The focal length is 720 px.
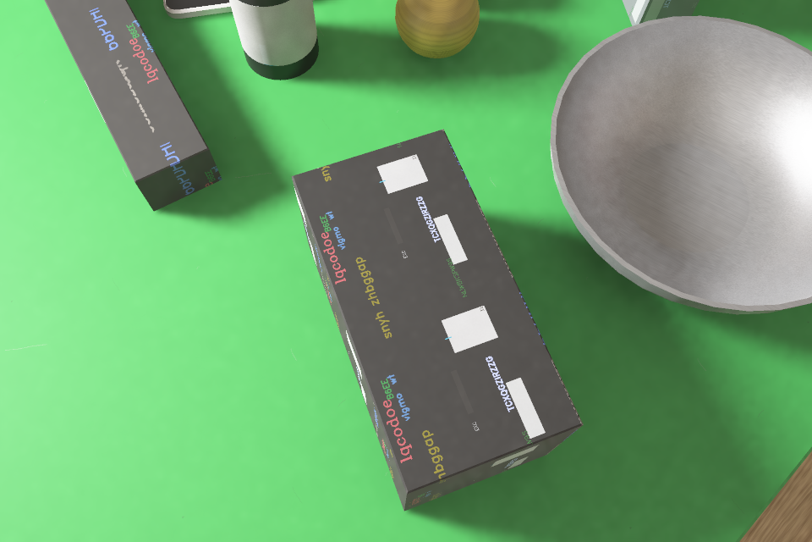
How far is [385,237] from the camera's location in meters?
0.354

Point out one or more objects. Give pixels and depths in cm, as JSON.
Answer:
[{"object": "box", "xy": [431, 318], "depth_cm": 33.7}]

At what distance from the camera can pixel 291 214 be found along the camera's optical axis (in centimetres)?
45.2

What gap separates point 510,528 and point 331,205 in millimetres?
194

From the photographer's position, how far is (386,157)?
0.372 m

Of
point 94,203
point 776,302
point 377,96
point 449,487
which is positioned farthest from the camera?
point 377,96

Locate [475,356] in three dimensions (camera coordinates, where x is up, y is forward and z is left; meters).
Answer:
(-0.039, 0.330, -0.032)

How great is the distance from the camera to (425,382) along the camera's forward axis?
1.066 ft

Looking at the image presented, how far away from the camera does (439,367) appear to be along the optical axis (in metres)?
0.328

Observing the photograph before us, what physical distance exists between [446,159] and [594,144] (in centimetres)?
13.6

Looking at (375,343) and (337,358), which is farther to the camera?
(337,358)

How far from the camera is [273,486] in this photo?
38.7cm

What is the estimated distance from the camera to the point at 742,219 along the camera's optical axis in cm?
45.2

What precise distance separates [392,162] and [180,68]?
0.695 ft

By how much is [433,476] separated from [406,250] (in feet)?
0.354

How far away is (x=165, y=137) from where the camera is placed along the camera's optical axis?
0.430 m

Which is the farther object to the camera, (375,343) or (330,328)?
(330,328)

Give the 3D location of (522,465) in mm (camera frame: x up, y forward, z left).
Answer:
(-107, 394, -64)
